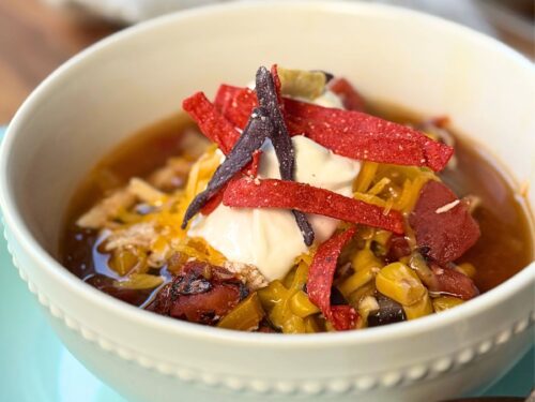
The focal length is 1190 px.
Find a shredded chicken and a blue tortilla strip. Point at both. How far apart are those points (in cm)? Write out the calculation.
Shredded chicken: pixel (119, 204), depth ≈ 31.2 cm
Blue tortilla strip: pixel (281, 139), depth ≈ 27.2 cm
Difference in the image plane ≈ 4.5 cm
Depth difference = 31.2 - 27.2 = 4.0 cm
Distance = √(difference in the image plane² + depth difference²) = √(4.5² + 4.0²) = 6.0 cm
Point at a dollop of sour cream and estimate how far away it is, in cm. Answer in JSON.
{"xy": [278, 225], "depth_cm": 27.1}
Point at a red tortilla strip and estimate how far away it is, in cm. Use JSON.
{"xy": [345, 131], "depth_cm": 28.5}
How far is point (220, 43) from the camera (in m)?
0.337
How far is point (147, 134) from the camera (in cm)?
33.9
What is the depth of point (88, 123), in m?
0.319
